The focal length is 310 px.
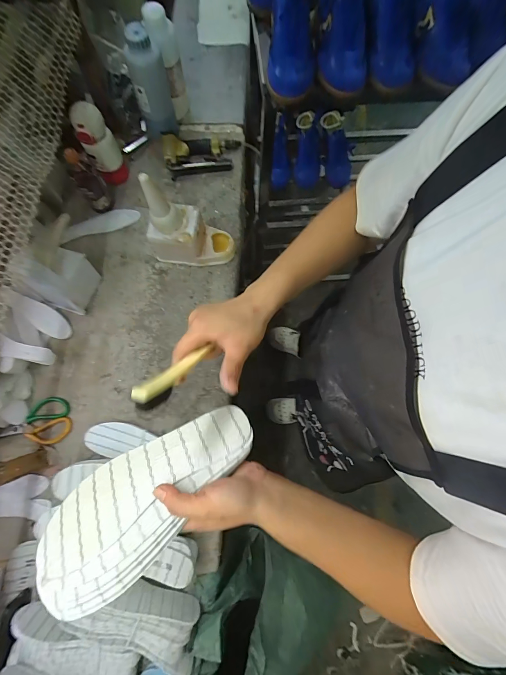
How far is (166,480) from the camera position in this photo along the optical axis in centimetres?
33.1

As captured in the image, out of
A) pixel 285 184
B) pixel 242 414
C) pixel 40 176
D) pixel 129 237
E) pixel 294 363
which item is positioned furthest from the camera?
pixel 294 363

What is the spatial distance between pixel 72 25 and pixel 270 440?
1374mm

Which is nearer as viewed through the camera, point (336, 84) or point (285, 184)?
point (336, 84)

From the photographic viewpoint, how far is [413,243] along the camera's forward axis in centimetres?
27.8

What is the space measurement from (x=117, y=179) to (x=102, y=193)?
95mm

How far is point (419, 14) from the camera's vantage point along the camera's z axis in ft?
1.783

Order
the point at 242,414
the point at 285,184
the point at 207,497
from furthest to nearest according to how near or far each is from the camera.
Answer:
the point at 285,184 > the point at 242,414 > the point at 207,497

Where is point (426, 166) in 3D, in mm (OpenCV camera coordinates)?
(152, -150, 269)

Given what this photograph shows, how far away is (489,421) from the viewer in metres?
0.218

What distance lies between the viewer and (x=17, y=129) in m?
0.553

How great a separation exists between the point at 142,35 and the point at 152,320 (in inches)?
24.38

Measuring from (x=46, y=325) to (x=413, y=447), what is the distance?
0.809 m

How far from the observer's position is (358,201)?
1.226ft

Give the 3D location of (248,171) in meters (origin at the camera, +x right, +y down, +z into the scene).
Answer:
(-0.014, -0.530, 0.979)

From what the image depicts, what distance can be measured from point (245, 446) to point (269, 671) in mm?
721

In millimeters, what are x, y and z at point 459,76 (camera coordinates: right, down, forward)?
(404, -511, 602)

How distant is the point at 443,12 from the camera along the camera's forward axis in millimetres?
544

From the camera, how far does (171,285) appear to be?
2.661ft

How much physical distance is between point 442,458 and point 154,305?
2.305 feet

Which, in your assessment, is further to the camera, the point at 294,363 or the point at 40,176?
the point at 294,363

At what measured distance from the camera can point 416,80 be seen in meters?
0.594
